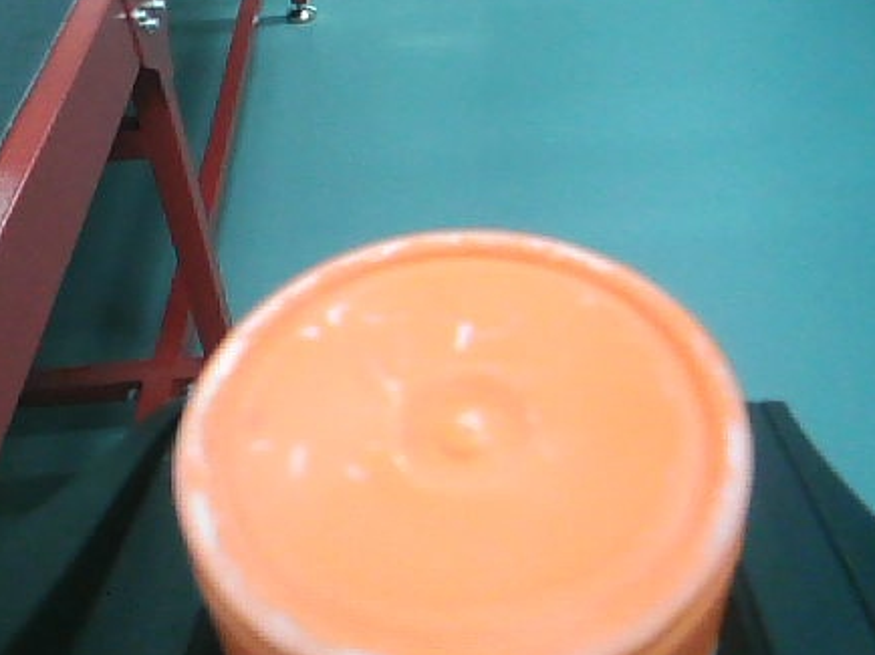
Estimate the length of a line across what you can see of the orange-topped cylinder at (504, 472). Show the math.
Physical span ≈ 5.0 cm
Opposite edges: (174, 472), (751, 472)
Span in the image = 751 - 174 = 577 px
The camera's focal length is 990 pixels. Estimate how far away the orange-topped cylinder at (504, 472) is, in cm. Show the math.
Distance from the camera = focal length * physical span / span in the image = 990 * 5.0 / 577 = 8.6 cm
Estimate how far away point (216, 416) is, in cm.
9.1
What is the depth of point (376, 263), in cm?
10.3
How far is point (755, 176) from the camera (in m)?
1.86
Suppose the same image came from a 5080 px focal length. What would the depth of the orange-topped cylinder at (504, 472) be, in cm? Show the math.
Distance from the camera = focal length * physical span / span in the image = 5080 * 5.0 / 577 = 44.0 cm
